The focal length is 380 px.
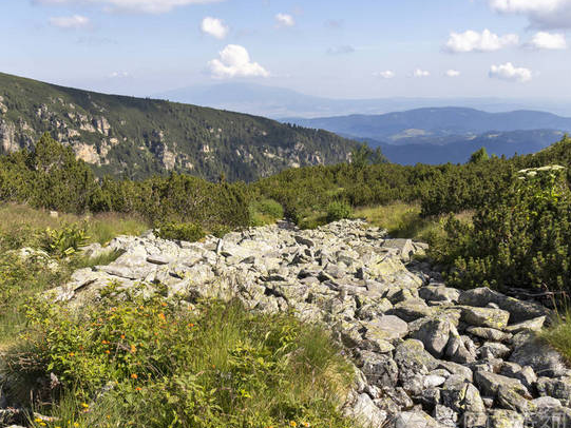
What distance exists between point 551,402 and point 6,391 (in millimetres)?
5068

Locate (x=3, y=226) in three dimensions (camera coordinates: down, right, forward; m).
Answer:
(0.30, -6.91, 8.77)

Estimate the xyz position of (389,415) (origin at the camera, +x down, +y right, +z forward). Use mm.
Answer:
(1776, 910, 3338)

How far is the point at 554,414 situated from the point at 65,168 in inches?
732

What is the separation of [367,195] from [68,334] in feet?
64.8

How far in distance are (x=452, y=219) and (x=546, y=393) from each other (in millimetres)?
5037

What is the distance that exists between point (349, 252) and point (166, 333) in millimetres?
6737

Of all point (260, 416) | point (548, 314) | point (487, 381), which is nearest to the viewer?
point (260, 416)

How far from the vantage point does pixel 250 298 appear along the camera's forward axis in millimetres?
5367

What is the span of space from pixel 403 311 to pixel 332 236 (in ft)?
25.3

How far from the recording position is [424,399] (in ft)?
12.1

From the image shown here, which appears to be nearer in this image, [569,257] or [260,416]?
[260,416]

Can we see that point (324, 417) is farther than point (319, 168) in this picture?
No

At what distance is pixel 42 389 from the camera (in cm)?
332

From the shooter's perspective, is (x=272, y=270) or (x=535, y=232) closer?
(x=535, y=232)

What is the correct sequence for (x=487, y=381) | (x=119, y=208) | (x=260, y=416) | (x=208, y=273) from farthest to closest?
1. (x=119, y=208)
2. (x=208, y=273)
3. (x=487, y=381)
4. (x=260, y=416)

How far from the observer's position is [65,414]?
261 centimetres

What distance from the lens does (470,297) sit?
19.8ft

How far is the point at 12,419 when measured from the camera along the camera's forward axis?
3044mm

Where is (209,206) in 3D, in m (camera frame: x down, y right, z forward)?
(-0.34, -3.36, 16.36)

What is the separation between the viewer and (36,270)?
5.69m

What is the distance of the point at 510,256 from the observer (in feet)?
21.3

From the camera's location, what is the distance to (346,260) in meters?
8.35
